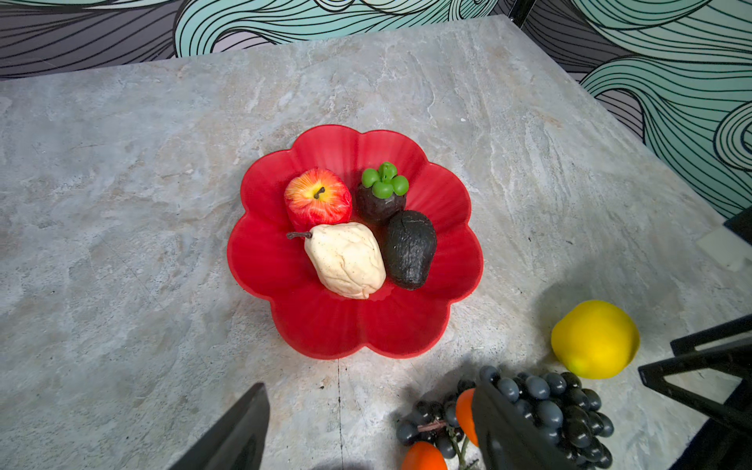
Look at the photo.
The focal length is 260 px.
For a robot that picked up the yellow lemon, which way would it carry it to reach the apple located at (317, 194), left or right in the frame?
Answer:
left
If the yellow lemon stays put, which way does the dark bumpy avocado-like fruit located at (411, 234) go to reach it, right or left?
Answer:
right
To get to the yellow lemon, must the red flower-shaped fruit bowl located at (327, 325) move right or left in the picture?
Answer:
right
